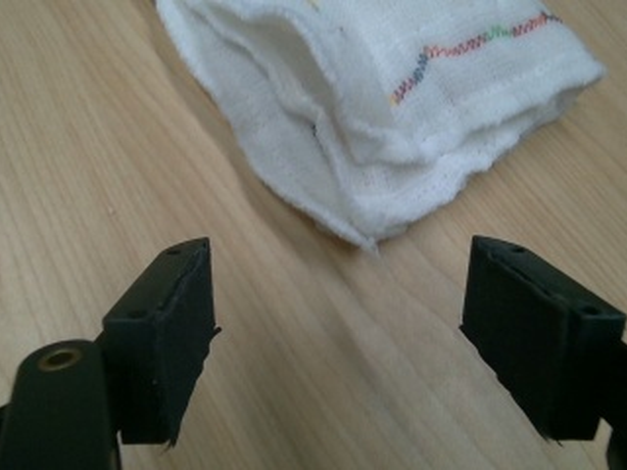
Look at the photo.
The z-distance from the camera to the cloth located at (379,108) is 14.1 cm.
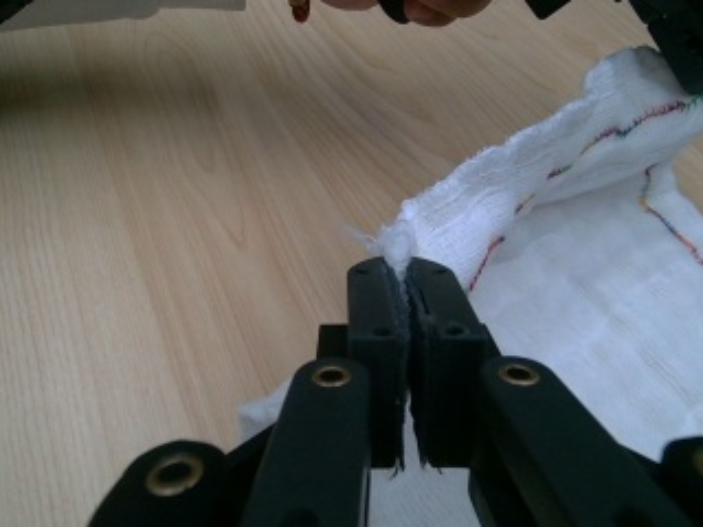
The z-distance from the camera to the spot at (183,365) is 17.7 cm.
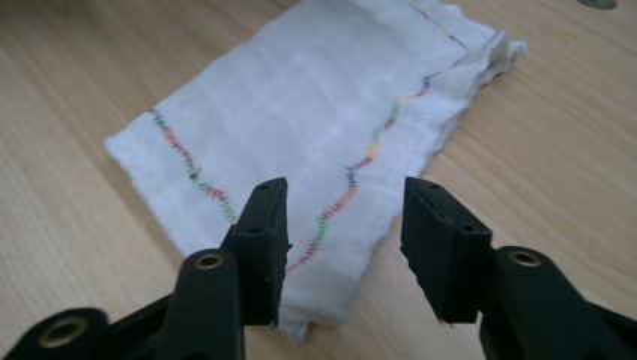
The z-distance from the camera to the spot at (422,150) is 19.2 cm.
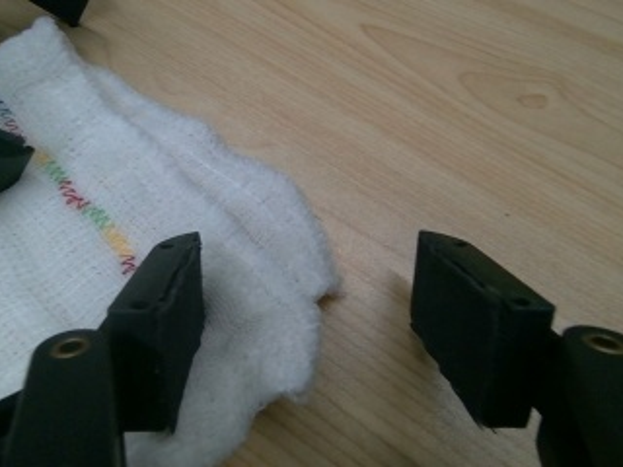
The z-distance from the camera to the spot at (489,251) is 11.9 cm.
